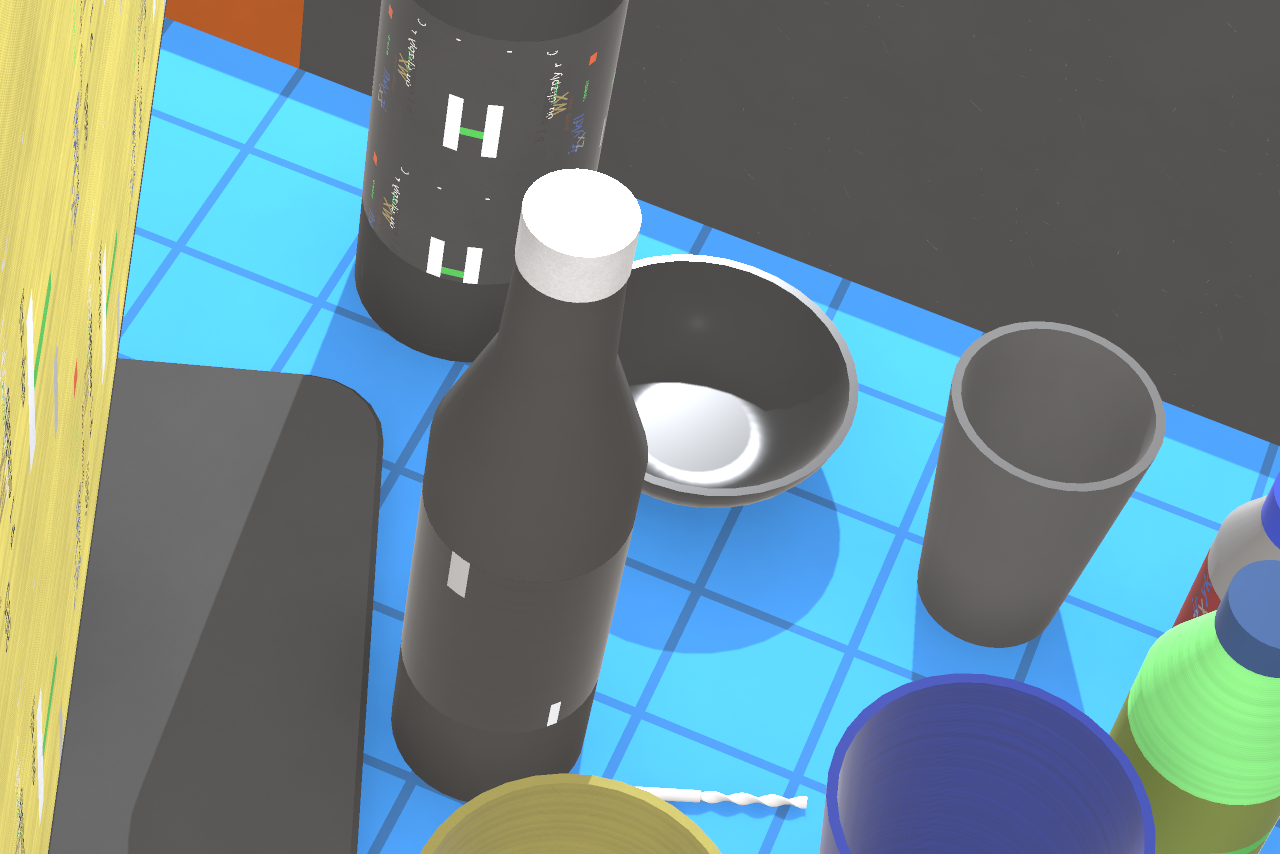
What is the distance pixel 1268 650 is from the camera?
81.0 centimetres

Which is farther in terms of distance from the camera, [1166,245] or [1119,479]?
[1166,245]

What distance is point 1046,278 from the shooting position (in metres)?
1.487

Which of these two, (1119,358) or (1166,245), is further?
(1166,245)

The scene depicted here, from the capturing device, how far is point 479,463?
2.635 feet

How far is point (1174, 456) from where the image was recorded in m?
1.040

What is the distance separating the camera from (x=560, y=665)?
863 millimetres

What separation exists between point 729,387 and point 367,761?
0.636 ft

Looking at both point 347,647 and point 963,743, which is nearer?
point 963,743

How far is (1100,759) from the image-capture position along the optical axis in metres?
0.834

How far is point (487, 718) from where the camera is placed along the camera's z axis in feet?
2.880

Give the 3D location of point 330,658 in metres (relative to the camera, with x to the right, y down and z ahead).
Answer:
(-0.095, 0.071, 0.927)

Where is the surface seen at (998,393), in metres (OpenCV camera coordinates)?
(0.113, -0.011, 0.953)

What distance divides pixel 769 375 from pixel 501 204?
0.121m

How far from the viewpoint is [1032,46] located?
54.59 inches

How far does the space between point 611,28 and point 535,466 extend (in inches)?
7.32

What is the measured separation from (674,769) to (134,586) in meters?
0.175
